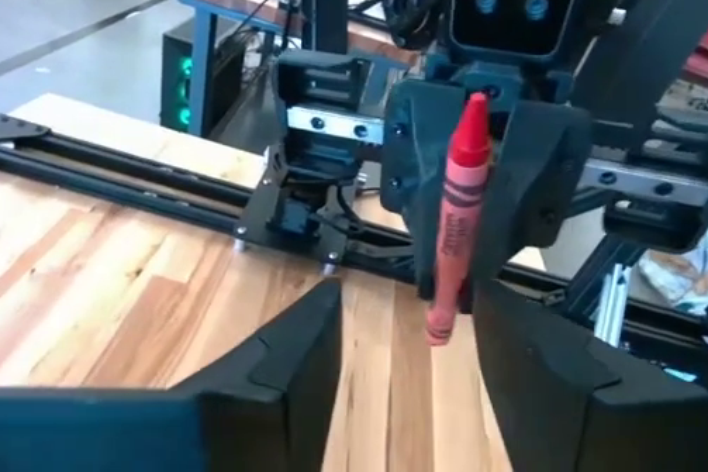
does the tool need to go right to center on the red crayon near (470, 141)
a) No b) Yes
b)
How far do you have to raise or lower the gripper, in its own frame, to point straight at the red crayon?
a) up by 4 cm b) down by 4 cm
a)
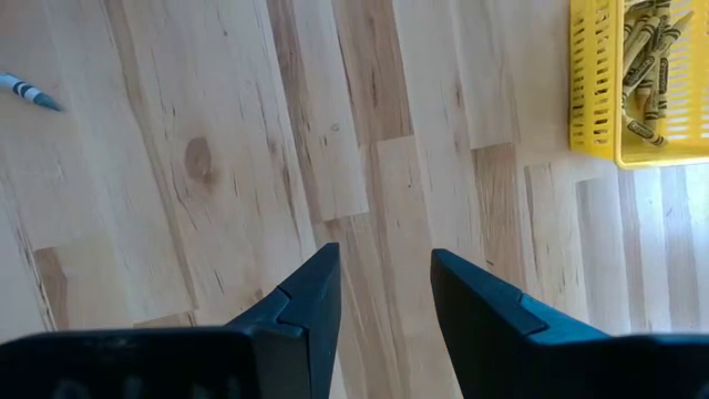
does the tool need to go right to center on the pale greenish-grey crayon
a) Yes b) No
b)
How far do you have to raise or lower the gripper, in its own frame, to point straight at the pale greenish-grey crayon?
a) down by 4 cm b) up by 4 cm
b)
